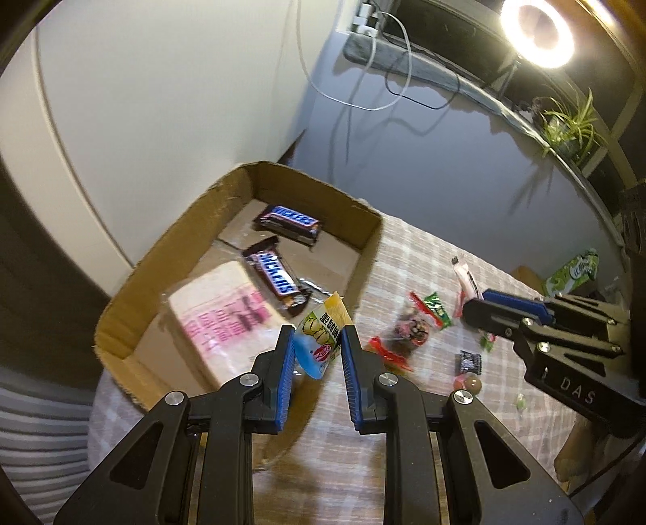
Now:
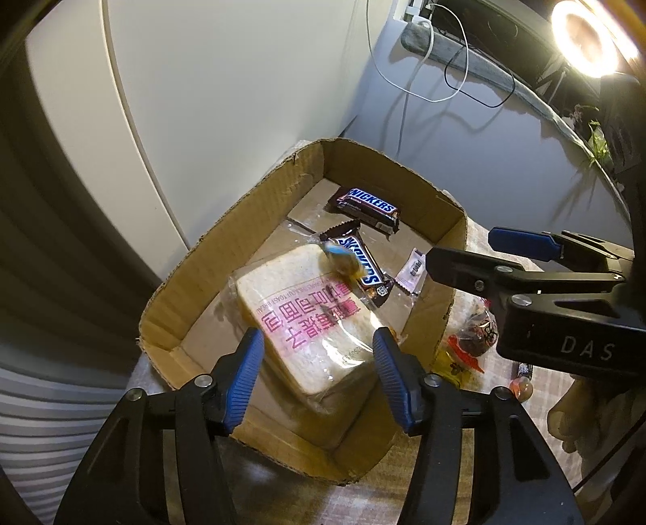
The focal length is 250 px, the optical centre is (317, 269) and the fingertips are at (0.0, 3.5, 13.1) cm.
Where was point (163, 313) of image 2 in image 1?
[115, 326]
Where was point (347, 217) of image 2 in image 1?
[271, 234]
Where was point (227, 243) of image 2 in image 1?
[162, 265]
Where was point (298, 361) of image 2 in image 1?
[216, 362]
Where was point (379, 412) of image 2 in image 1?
[295, 408]
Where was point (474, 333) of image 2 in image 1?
[399, 333]
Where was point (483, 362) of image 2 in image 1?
[415, 360]
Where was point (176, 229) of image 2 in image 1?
[122, 255]
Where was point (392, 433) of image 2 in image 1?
[302, 426]
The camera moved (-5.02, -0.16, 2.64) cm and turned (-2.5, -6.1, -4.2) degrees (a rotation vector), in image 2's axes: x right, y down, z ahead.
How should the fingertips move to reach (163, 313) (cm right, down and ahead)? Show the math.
Match in image 1: (115, 326)
Lens distortion: too large to triangulate
Estimated depth ~ 14.7 cm
Right of the camera ~ -10.6 cm
Down from the camera ~ 3.1 cm
Offset = (right, down, depth) - fingertips = (-10.6, 3.1, 14.7) - (0.0, 3.5, 13.1) = (-10.6, -0.4, 1.6) cm
Between the fingers? no
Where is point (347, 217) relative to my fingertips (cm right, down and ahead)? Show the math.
Match in image 1: (271, 234)
Lens distortion: small
Without the rotation = (271, 234) rotated by (2.5, 6.1, 4.2) degrees = (301, 221)
Parallax in x = 301 - 347 = -46 px
Pixels from centre = 301 - 317 = -16 px
Depth = (focal length * move right - pixels from centre * move ahead) / parallax = (250 * (-5.02) - (-16) * 2.64) / (-46) = (-1255 - (-42.24)) / (-46) = -1212.76 / (-46) = 26.4 cm
Right of the camera = (x - centre x) * depth / focal length = (347 - 317) * 26.4 / 250 = 3.2 cm
Down from the camera = (y - centre y) * depth / focal length = (217 - 269) * 26.4 / 250 = -5.5 cm
Offset = (right, down, depth) - fingertips = (3.2, -5.5, 26.4) - (0.0, 3.5, 13.1) = (3.2, -9.0, 13.3) cm
Between the fingers? no
